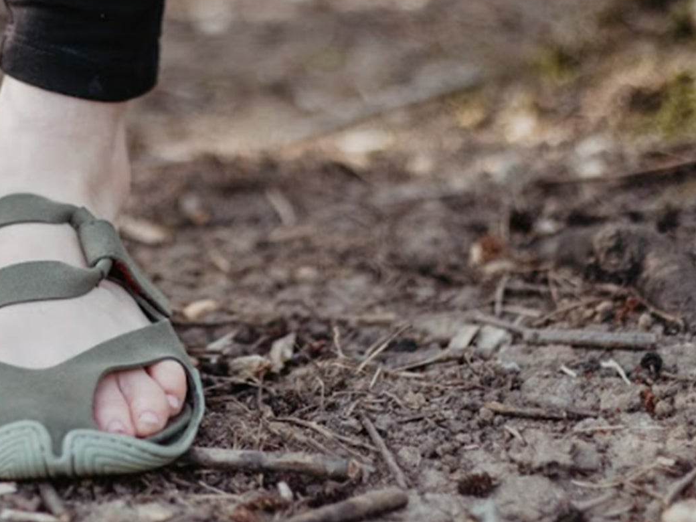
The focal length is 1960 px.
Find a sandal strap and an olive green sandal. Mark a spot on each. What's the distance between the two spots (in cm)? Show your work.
Sandal strap: at (70, 384), depth ≈ 75.9 cm
Olive green sandal: at (70, 384), depth ≈ 75.9 cm
Gap across the image ≈ 0.0 cm
Depth gap = 75.9 - 75.9 = 0.0 cm
Straight-line distance = √(gap across the image² + depth gap²) = √(0.0² + 0.0²) = 0.0 cm
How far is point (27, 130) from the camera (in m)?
0.816
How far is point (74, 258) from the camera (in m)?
0.807
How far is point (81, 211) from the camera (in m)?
0.812
